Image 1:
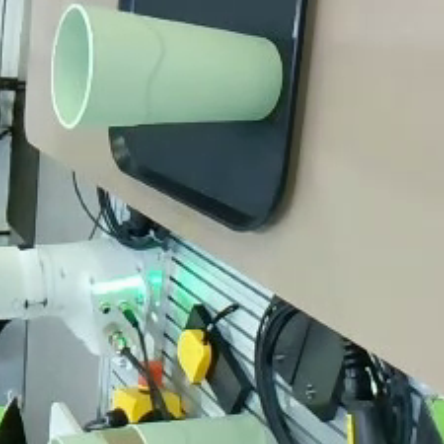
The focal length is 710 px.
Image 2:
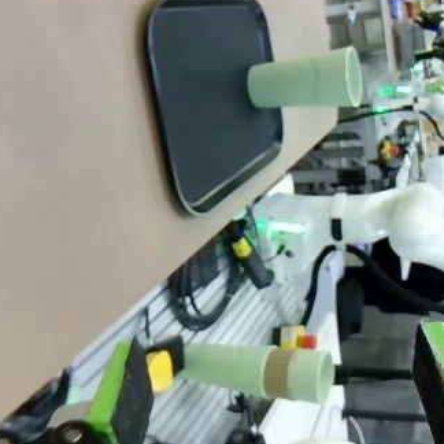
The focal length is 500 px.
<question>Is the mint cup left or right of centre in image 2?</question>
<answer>Right.</answer>
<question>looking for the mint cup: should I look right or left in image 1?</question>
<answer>Left.</answer>
